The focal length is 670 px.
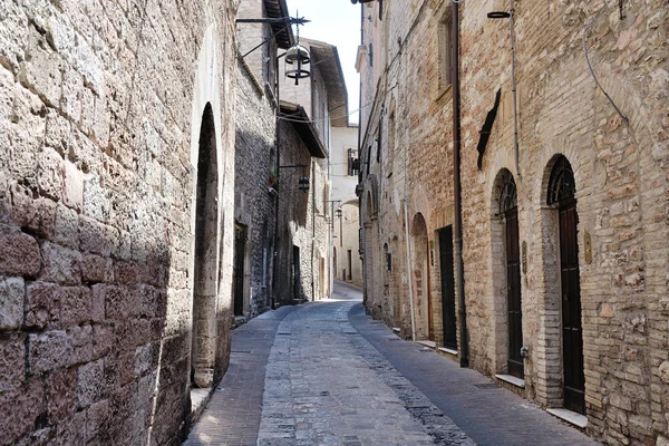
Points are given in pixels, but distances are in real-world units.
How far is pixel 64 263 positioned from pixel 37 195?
0.33 meters

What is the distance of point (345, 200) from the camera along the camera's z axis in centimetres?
3469

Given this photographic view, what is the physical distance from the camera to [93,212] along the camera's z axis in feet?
8.64

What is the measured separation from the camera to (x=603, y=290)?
4.67 meters

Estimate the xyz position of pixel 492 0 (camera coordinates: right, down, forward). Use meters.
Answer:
(1.72, -2.43, 7.35)

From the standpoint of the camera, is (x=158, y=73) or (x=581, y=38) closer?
(x=158, y=73)

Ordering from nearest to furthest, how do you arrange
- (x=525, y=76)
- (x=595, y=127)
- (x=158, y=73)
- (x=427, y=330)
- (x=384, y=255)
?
1. (x=158, y=73)
2. (x=595, y=127)
3. (x=525, y=76)
4. (x=427, y=330)
5. (x=384, y=255)

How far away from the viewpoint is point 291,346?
33.5 ft

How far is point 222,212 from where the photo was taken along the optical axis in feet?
21.9

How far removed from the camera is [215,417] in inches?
209

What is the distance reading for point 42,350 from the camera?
213 cm

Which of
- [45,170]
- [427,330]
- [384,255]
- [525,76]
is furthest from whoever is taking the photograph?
[384,255]

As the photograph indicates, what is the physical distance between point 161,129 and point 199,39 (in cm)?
146

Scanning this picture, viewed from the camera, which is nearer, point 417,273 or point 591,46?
point 591,46

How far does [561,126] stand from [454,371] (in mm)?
3607

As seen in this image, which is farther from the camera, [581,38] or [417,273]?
[417,273]

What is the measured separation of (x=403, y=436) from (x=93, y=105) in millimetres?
3313

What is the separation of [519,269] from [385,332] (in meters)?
6.24

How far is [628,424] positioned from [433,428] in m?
1.38

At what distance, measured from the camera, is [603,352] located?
4.68 m

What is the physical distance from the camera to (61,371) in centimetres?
231

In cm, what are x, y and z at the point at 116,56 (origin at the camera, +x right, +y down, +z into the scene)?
(-92, -71, 285)

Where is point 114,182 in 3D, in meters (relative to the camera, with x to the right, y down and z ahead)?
(-0.96, -0.18, 2.93)
